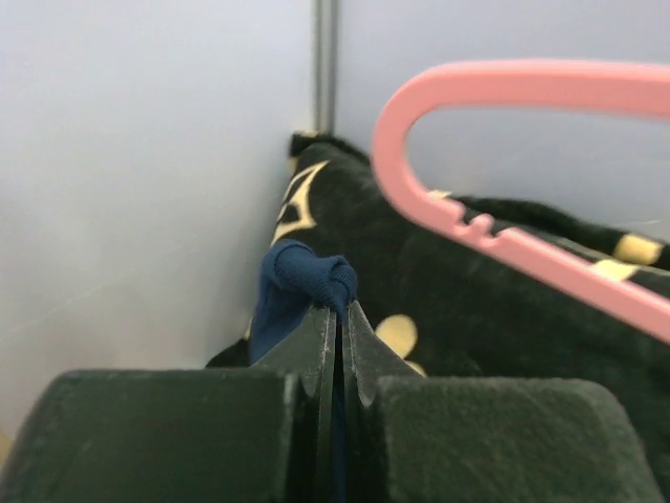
<question>Is point <423, 211> nearer than 400 mm to the camera or not?</question>
<answer>yes</answer>
<question>Point <653, 21> and point <613, 299>: which is further from the camera?</question>
<answer>point <653, 21></answer>
<question>Distance of point <179, 223> from the lens? (in mm) Number only.</question>
<answer>528</answer>
<question>Tell me how far into the scene point <300, 203> sits, measured from the camera. (in mm) Number only.</question>
<answer>537</answer>
<question>How far is point <98, 310> from where the picture was taken? (in mm) Number only.</question>
<answer>482</answer>
<question>Camera-to-point <625, 219> range? (in mm) Number only.</question>
<answer>476</answer>
<question>how far between point <179, 223> and point <300, 203>
(in mm) Number only.</question>
<answer>159</answer>
